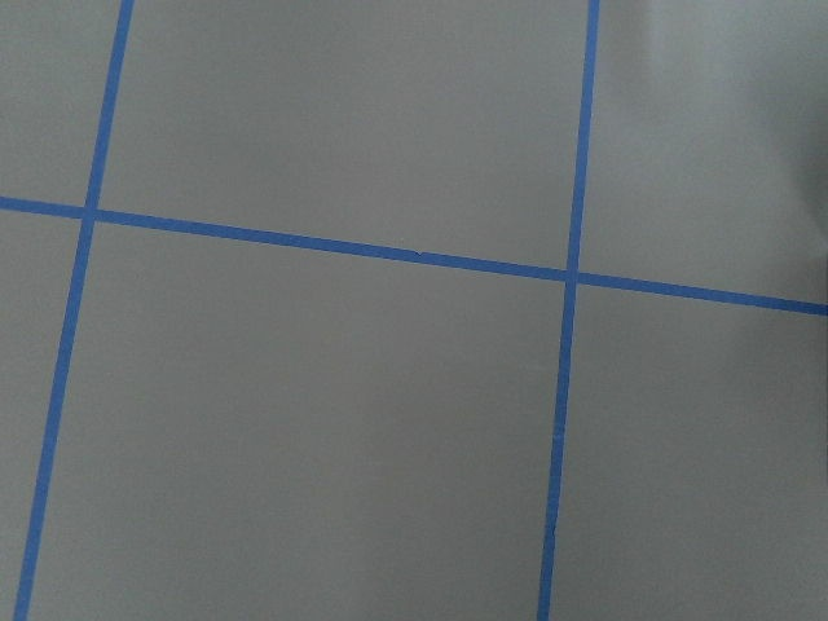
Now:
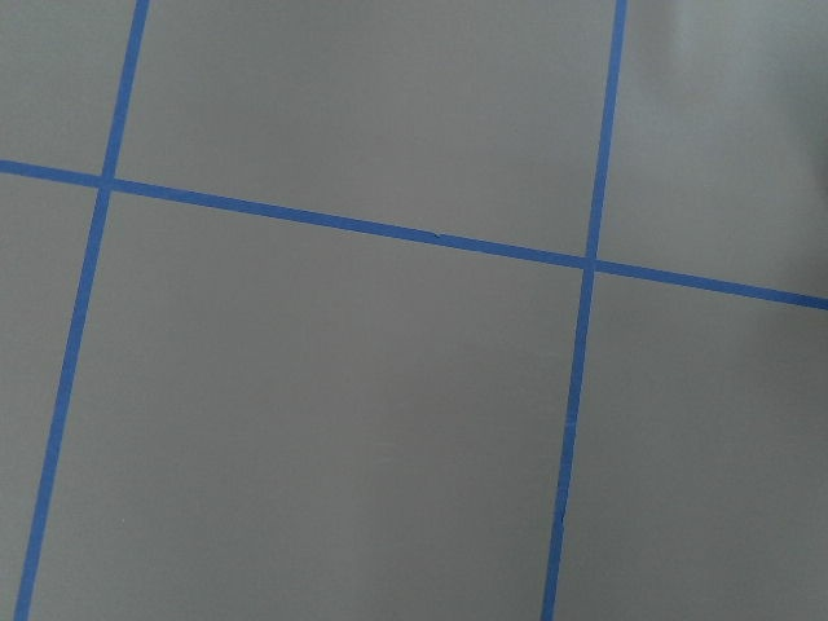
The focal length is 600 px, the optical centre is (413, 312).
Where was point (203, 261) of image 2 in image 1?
[188, 288]
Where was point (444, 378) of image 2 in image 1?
[430, 395]
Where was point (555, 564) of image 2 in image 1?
[548, 577]
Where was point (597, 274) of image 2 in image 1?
[578, 286]
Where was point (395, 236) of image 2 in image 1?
[377, 255]
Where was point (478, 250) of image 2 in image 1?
[459, 266]
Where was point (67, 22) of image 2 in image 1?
[48, 57]
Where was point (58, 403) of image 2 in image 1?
[48, 433]
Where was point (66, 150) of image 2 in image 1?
[50, 183]
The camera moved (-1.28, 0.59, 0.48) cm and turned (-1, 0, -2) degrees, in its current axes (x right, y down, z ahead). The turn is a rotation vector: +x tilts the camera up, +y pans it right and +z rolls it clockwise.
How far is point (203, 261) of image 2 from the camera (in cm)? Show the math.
In image 1: (188, 288)
Lens distortion: small
Without the rotation = (188, 288) rotated by (1, 0, 2) degrees = (189, 270)
Shift in x = 189 - 203 = -14 px
Pixels from centre = 189 - 413 = -224 px
Depth = (focal length × move right - pixels from centre × move ahead) / shift = (600 × (-1.28) - (-224) × 0.48) / (-14) = (-768 - (-107.52)) / (-14) = -660.48 / (-14) = 47.2 cm
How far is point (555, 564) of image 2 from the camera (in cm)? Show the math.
In image 1: (548, 577)
Lens distortion: small
Without the rotation = (548, 577) rotated by (1, 0, 2) degrees = (538, 569)
Shift in x = 538 - 555 = -17 px
Pixels from centre = 538 - 413 = 125 px
Depth = (focal length × move right - pixels from centre × move ahead) / shift = (600 × (-1.28) - 125 × 0.48) / (-17) = (-768 - 60) / (-17) = -828 / (-17) = 48.7 cm
